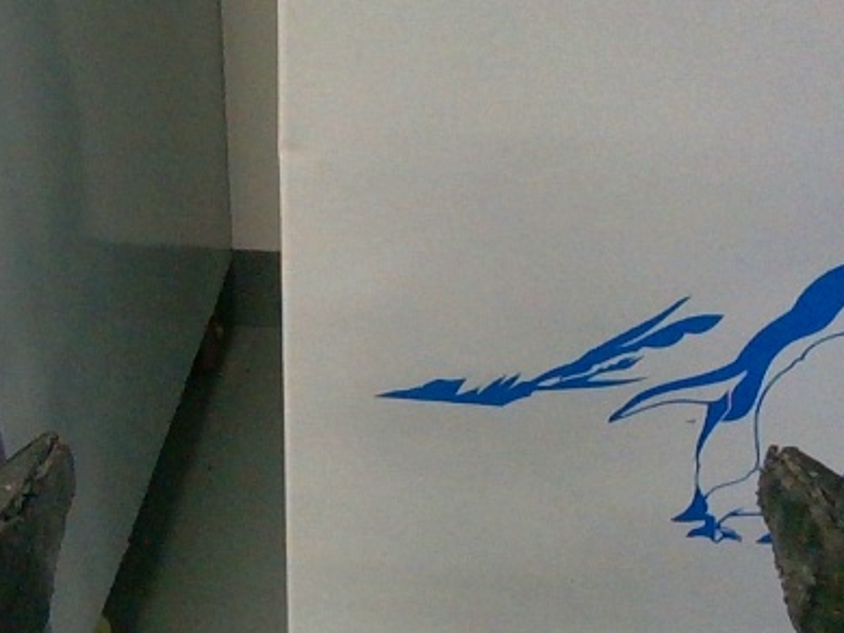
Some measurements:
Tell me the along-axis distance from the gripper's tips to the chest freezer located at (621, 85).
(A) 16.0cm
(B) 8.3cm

(A)

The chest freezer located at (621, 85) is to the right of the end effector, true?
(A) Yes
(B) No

(A)

